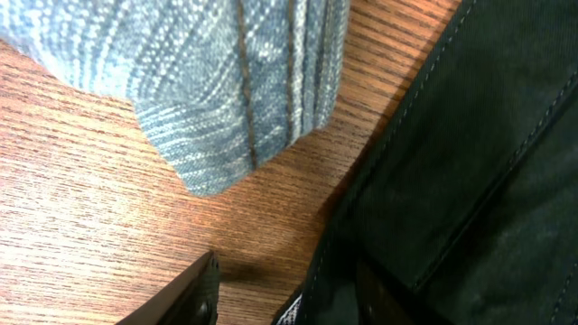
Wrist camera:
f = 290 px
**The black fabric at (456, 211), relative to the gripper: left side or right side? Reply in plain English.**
Right, that's it.

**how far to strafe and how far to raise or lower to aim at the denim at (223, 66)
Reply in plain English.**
Adjust 7 millimetres to the left and 67 millimetres up.

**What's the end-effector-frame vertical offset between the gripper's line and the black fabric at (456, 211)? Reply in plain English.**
I'd say 14 millimetres up.

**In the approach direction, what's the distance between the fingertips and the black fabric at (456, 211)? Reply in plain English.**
That'd be 12 millimetres.

